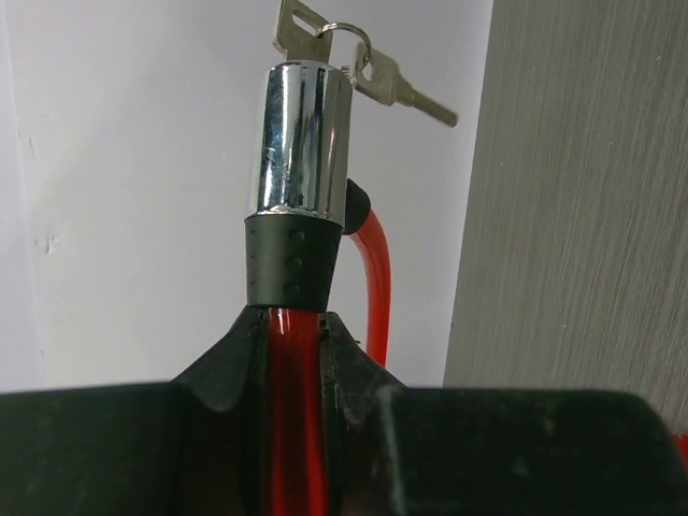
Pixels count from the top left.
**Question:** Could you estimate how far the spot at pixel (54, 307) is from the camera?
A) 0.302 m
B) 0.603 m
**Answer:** B)

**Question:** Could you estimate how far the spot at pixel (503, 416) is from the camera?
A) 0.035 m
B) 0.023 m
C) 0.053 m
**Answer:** A)

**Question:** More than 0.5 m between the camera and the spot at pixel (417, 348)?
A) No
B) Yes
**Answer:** B)

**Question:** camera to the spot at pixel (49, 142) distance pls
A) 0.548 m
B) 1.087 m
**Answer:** A)

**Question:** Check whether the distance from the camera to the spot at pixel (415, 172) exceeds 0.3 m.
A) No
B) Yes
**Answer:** B)

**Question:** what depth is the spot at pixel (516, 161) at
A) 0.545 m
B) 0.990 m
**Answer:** A)

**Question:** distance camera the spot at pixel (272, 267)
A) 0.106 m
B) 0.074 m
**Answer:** A)

